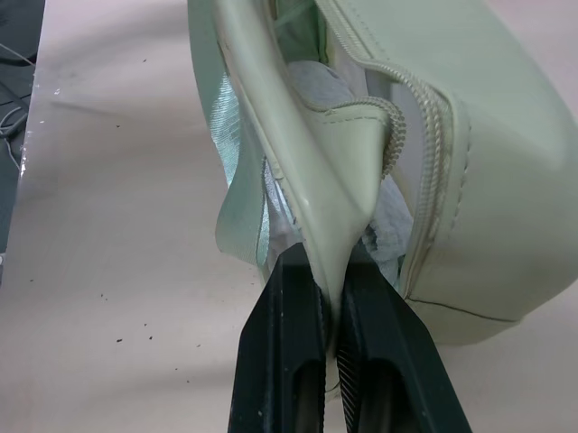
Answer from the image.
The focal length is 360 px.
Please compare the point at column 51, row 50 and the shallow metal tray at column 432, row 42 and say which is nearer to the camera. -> Can't see any shallow metal tray.
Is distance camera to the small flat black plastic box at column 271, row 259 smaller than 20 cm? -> Not visible.
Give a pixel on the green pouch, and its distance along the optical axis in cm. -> column 348, row 207, 7.2 cm
